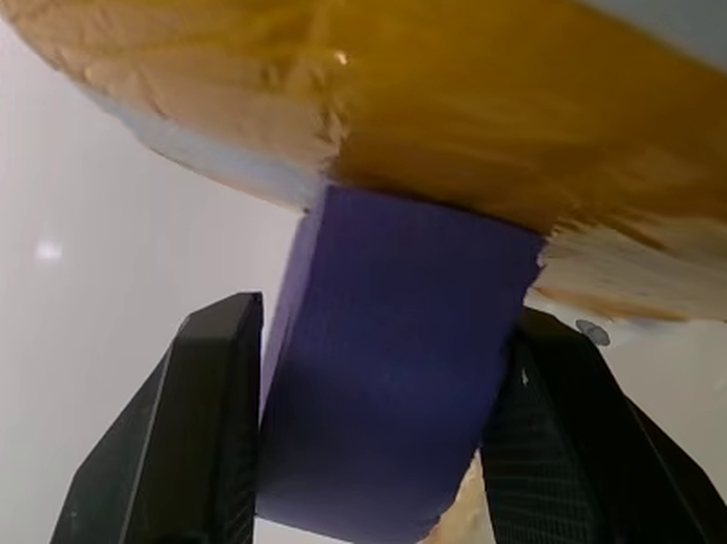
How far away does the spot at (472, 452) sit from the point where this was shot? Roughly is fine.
About 8cm.

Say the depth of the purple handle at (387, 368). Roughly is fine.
About 8cm.

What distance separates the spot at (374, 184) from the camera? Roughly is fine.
About 8cm.

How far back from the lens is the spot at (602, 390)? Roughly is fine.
About 8cm.

